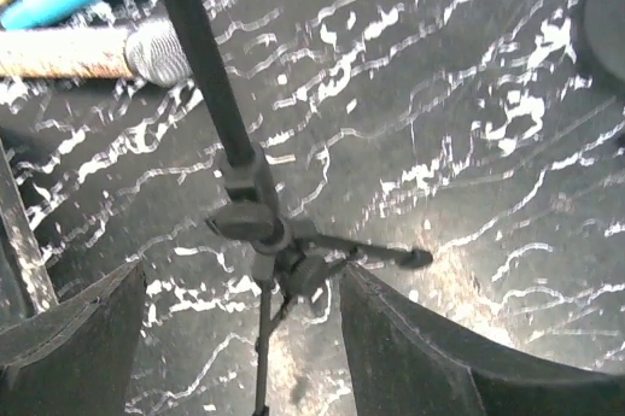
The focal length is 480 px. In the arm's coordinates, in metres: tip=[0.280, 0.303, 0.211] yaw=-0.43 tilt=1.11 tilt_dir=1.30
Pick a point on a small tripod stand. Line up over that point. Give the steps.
Small tripod stand: pixel (286, 242)
Going straight down, the gripper lands at: (301, 289)
Offset right in the image ≈ -0.003 m
Offset up in the image ≈ 0.022 m
Image right, in the arm's axes = (cos(yaw), sin(yaw)) = (cos(-0.43), sin(-0.43)) = (0.909, -0.417)
Image up, in the arm's axes = (-sin(yaw), cos(yaw)) = (0.417, 0.909)
Move = offset right · image right + offset up · image up = -0.003 · (0.909, -0.417) + 0.022 · (0.417, 0.909) = (0.006, 0.021) m
Goal = tip + move = (0.280, 0.303) + (0.006, 0.021) = (0.286, 0.324) m
Length of the move = √(0.006² + 0.021²) = 0.022 m
Already lined up (within 0.02 m)? 0.022 ≥ 0.02, so no
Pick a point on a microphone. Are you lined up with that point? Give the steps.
Microphone: pixel (146, 52)
Going straight down, the gripper lands at: (301, 289)
Offset right in the image ≈ -0.124 m
Offset up in the image ≈ 0.182 m
Image right, in the arm's axes = (cos(yaw), sin(yaw)) = (cos(-0.43), sin(-0.43)) = (0.909, -0.417)
Image up, in the arm's axes = (-sin(yaw), cos(yaw)) = (0.417, 0.909)
Move = offset right · image right + offset up · image up = -0.124 · (0.909, -0.417) + 0.182 · (0.417, 0.909) = (-0.037, 0.217) m
Goal = tip + move = (0.280, 0.303) + (-0.037, 0.217) = (0.243, 0.520) m
Length of the move = √((-0.037)² + 0.217²) = 0.220 m
Lined up (within 0.02 m)? 0.220 ≥ 0.02, so no
